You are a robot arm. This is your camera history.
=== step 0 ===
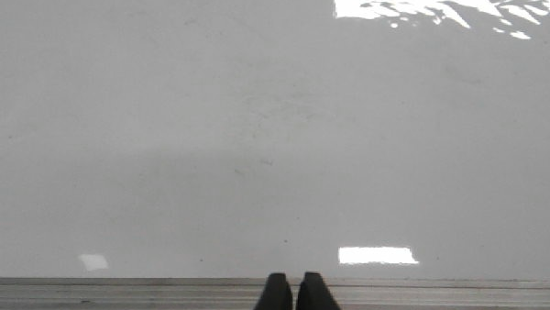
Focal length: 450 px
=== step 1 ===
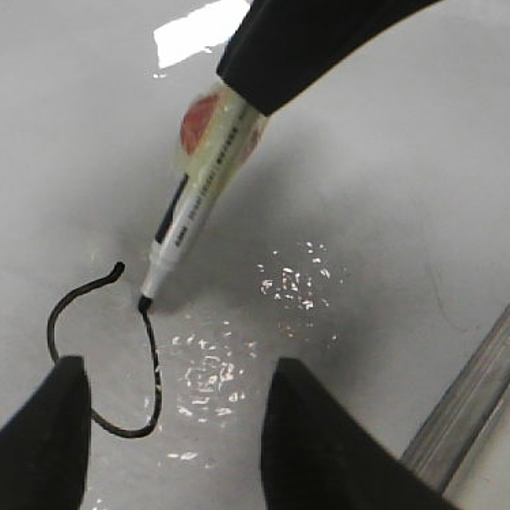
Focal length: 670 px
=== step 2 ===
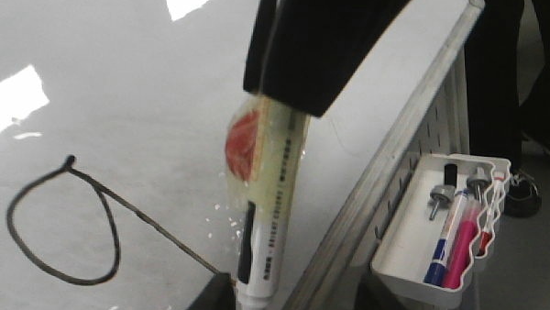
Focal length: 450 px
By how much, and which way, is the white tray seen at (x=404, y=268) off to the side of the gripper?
Right 115 millimeters.
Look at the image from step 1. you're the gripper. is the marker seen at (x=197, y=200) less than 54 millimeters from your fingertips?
No.
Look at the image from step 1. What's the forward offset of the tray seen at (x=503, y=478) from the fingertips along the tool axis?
274 millimeters.
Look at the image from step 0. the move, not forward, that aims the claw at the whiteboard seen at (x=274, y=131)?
Left 7 millimeters / up 23 millimeters.
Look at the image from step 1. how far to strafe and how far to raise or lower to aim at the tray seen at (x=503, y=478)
Right 229 millimeters / down 263 millimeters.
